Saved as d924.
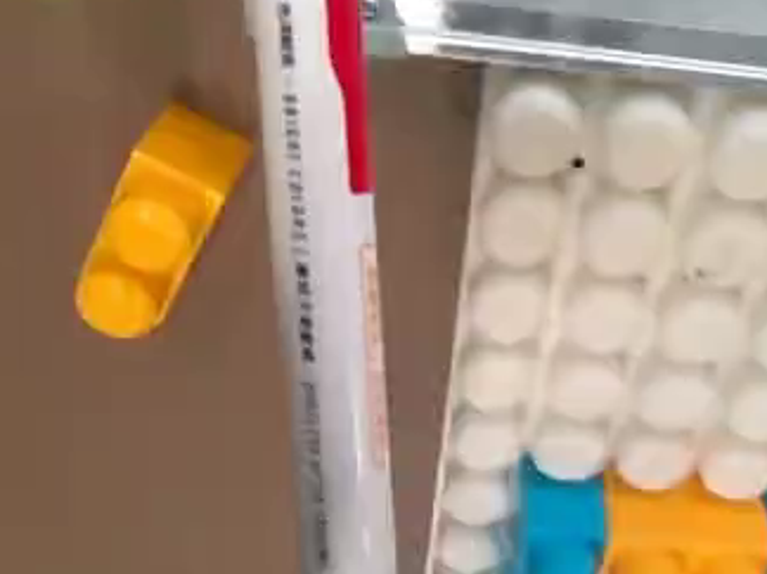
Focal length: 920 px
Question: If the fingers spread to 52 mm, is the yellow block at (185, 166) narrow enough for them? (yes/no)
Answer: yes

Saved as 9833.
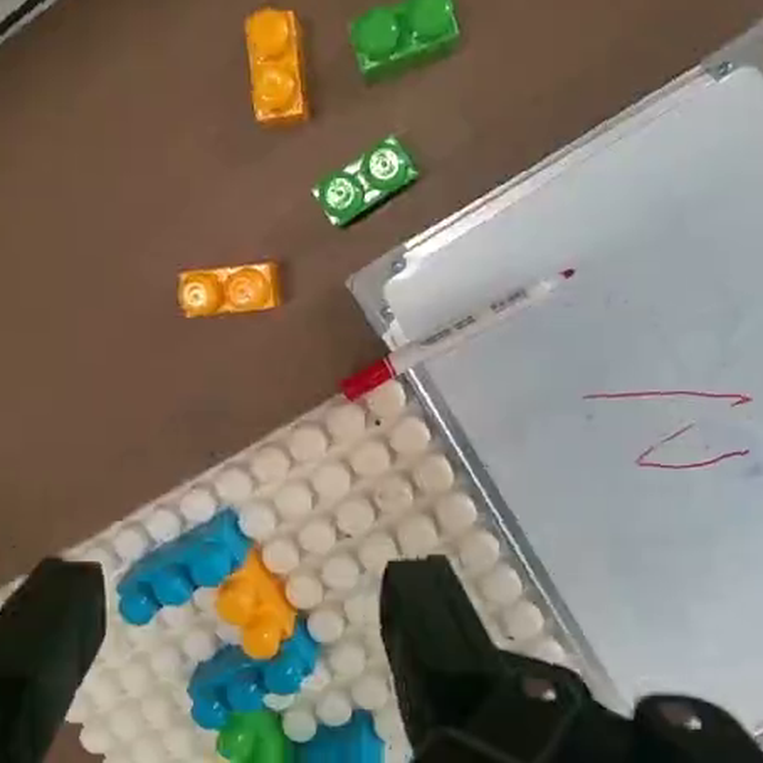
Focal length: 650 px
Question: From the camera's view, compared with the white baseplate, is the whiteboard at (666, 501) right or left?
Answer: right

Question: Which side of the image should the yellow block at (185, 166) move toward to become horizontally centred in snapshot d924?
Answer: right

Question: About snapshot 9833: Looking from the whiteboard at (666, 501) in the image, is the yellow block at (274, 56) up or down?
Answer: up

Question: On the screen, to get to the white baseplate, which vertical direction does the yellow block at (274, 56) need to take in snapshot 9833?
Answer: down

